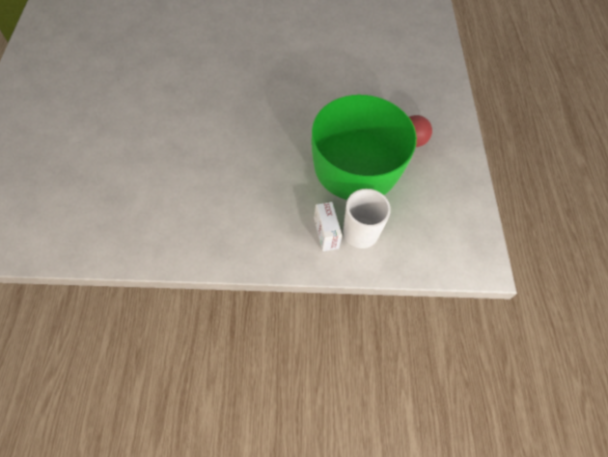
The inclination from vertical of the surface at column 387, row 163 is 90°.
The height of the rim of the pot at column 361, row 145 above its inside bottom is 9.0 centimetres.
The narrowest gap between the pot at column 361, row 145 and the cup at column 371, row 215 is 1.7 centimetres.
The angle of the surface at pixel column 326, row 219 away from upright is 89°.
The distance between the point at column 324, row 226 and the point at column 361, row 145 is 22.0 centimetres.
